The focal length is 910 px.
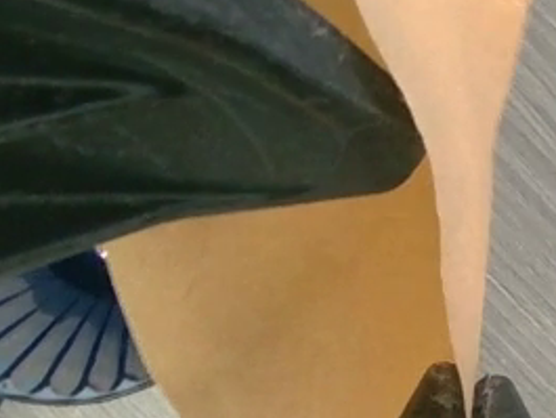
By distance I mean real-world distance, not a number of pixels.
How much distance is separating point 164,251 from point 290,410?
1.47 inches

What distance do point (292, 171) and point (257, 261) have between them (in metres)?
0.059

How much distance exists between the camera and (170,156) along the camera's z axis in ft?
0.323

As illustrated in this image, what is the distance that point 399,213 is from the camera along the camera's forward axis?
5.94 inches

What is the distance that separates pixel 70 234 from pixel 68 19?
0.033 metres

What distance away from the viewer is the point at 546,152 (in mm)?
429

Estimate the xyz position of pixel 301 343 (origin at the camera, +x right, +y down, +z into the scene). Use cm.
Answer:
(0.4, 2.3, 15.8)

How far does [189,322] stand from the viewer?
0.169 metres

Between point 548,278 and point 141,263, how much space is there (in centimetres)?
29.4

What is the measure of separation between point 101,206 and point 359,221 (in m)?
0.061

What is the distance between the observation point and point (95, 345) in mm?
263

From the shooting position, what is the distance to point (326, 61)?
0.295ft

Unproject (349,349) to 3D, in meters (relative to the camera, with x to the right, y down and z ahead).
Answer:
(0.012, 0.024, 0.154)

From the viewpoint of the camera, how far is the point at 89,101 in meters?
0.086

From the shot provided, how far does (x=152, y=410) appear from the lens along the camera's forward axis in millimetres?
425

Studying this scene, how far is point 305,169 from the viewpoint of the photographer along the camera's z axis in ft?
0.346

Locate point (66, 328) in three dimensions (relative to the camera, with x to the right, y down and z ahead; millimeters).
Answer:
(-56, 34, 268)
